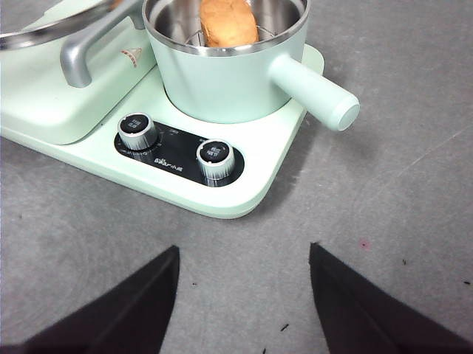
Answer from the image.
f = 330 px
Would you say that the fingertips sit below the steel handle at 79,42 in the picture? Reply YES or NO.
YES.
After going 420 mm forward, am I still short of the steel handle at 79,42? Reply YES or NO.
NO.
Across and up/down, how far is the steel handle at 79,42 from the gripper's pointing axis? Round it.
Left by 15 cm and up by 8 cm.
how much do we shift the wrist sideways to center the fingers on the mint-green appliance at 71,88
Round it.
Left by 17 cm.
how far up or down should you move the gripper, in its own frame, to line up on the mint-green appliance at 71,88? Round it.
Up by 3 cm.
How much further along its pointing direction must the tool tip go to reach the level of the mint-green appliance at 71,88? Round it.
23 cm.
